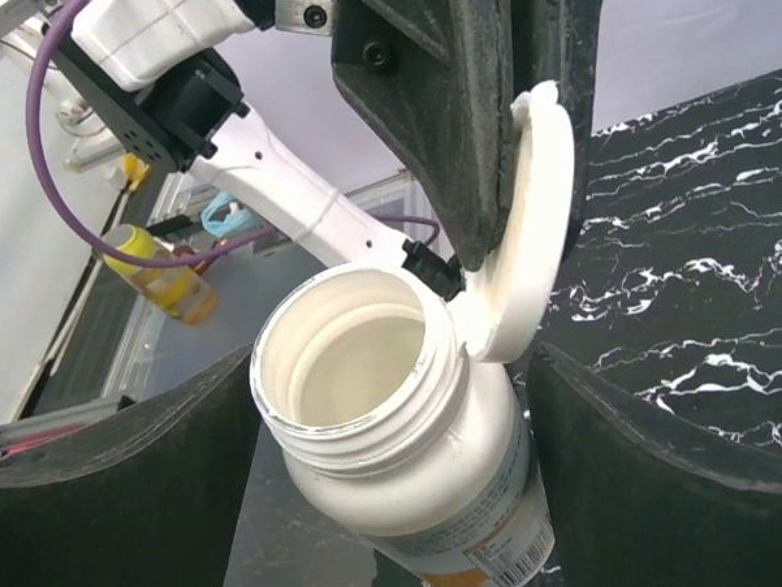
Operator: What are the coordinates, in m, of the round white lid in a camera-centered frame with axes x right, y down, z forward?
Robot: (0.014, 0.004, 0.080)
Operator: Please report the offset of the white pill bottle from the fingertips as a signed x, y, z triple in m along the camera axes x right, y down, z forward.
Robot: (-0.001, -0.007, -0.024)
